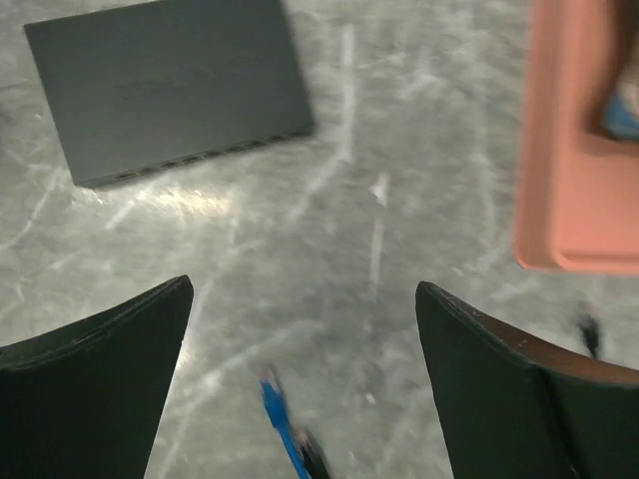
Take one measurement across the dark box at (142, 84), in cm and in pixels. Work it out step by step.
Physical size ~ 15.7 cm
Edges: (51, 108), (293, 47)
Size in pixels = sqrt((293 - 51)**2 + (108 - 47)**2) = 250 px
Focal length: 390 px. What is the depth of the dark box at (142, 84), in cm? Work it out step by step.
Depth = focal length * physical size / size in pixels = 390 * 15.7 / 250 = 24.5 cm
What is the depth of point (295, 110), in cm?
26.3
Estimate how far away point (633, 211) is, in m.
0.320
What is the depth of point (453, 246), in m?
0.310
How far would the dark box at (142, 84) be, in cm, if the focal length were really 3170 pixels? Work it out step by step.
Depth = focal length * physical size / size in pixels = 3170 * 15.7 / 250 = 199.1 cm
